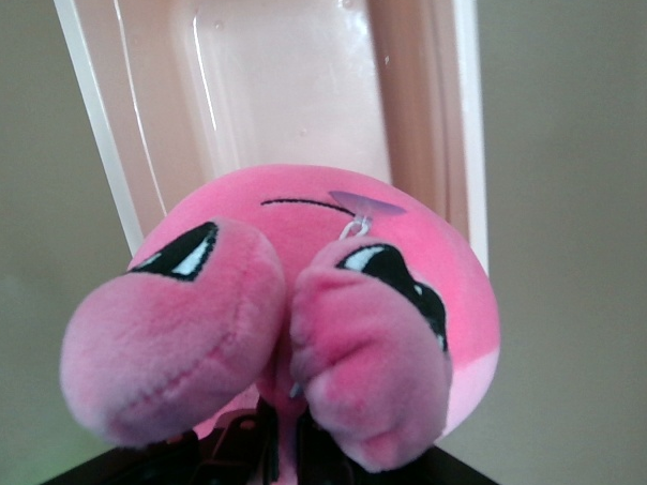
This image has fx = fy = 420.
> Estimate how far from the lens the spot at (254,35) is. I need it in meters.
Roughly 0.366 m.
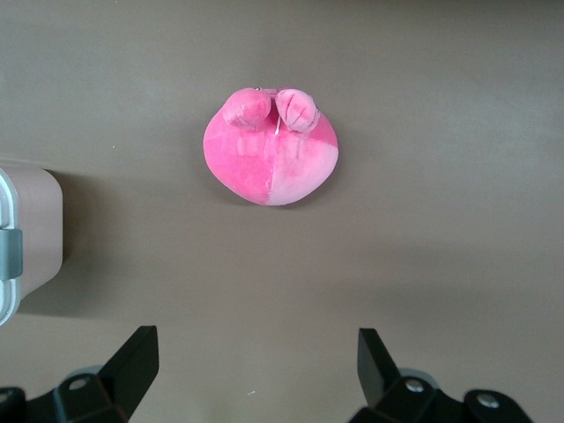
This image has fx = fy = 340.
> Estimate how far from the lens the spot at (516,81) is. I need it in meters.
Roughly 0.533 m.
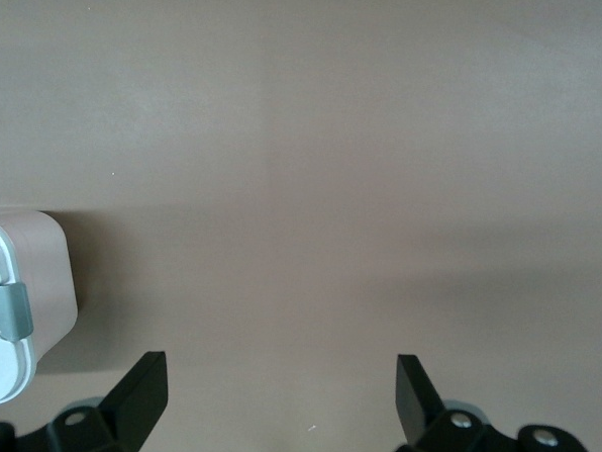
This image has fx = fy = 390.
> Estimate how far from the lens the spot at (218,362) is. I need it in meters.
Roughly 0.613 m.
